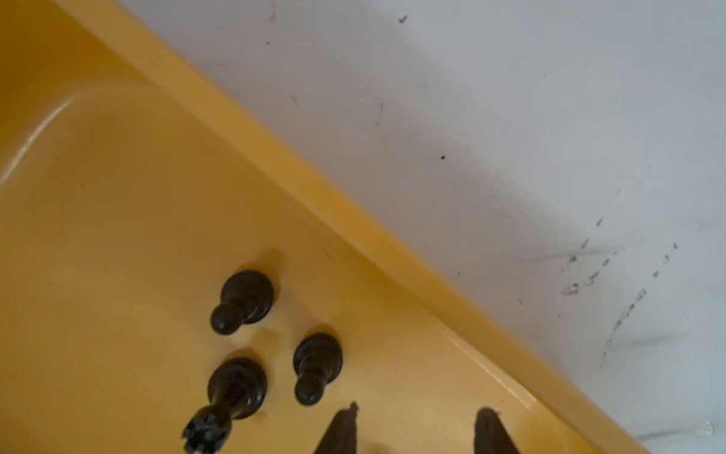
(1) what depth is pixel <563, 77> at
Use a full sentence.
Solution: Relative to the camera, pixel <563, 77> sits at a depth of 12.2 cm.
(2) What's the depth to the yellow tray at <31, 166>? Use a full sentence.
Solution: The distance between the lens and the yellow tray at <31, 166> is 13.4 cm.
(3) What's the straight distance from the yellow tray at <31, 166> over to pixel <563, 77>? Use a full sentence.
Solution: The 3D distance between the yellow tray at <31, 166> and pixel <563, 77> comes to 16.4 cm.
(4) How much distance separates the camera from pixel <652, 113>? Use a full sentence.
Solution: Seen from the camera, pixel <652, 113> lies at a depth of 12.2 cm.
